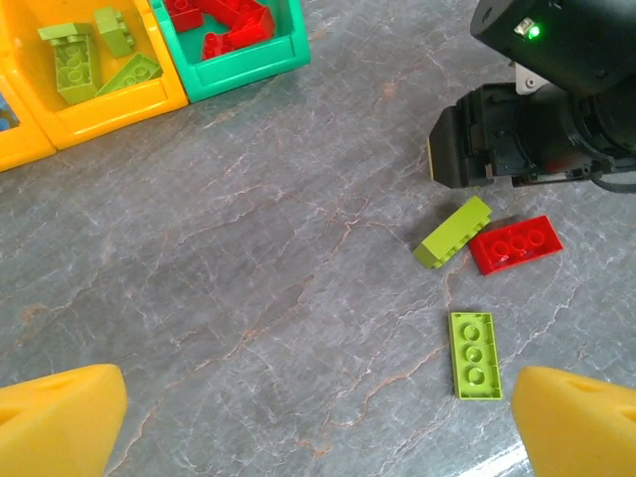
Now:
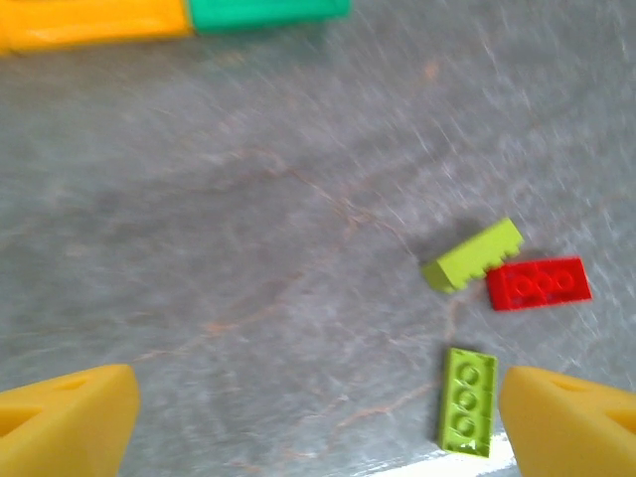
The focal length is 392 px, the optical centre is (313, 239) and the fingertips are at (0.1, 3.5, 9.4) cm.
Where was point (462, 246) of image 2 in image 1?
[442, 227]
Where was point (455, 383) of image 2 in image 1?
[460, 341]
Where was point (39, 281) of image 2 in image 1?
[107, 322]
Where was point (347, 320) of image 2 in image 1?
[358, 307]
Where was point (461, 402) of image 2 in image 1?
[468, 357]
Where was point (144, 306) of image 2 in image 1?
[192, 326]
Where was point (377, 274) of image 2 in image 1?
[376, 264]
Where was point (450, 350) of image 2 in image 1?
[450, 315]
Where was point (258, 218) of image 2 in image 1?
[270, 238]
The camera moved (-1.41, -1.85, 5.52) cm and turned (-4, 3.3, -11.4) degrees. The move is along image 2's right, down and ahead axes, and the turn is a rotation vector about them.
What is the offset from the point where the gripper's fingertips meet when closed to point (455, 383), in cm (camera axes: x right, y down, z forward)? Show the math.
Match in image 1: (460, 341)
Lens distortion: small
Corrected for the turn = (460, 341) rotated by (4, -3.3, 11.4) degrees = (413, 335)
Parallax in y = 335 - 383 = -48 px
Pixels from centre = 335 - 239 = 96 px
Depth = (focal length × move down - pixels from centre × move ahead) / parallax = (392 × (-1.85) - 96 × 5.52) / (-48) = (-725.2 - 529.92) / (-48) = -1255.12 / (-48) = 26.1 cm
Right of the camera = (x - centre x) × depth / focal length = (455 - 313) × 26.1 / 392 = 9.5 cm
Down from the camera = (y - centre y) × depth / focal length = (383 - 239) × 26.1 / 392 = 9.6 cm
Offset = (right, down, depth) - fingertips = (9.5, 9.6, 26.1) - (0.1, 3.5, 9.4) = (9.4, 6.1, 16.7) cm
If I closed now, would that point be between the fingertips? no
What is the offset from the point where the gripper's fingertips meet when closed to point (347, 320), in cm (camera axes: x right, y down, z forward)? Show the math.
Match in image 1: (358, 307)
Lens distortion: small
Corrected for the turn = (358, 307) rotated by (4, -3.3, 11.4) degrees = (324, 284)
Parallax in y = 284 - 320 = -36 px
Pixels from centre = 284 - 239 = 45 px
Depth = (focal length × move down - pixels from centre × move ahead) / parallax = (392 × (-1.85) - 45 × 5.52) / (-36) = (-725.2 - 248.4) / (-36) = -973.6 / (-36) = 27.0 cm
Right of the camera = (x - centre x) × depth / focal length = (347 - 313) × 27.0 / 392 = 2.3 cm
Down from the camera = (y - centre y) × depth / focal length = (320 - 239) × 27.0 / 392 = 5.6 cm
Offset = (right, down, depth) - fingertips = (2.3, 5.6, 27.0) - (0.1, 3.5, 9.4) = (2.2, 2.1, 17.6) cm
If I closed now, would that point be between the fingertips? no
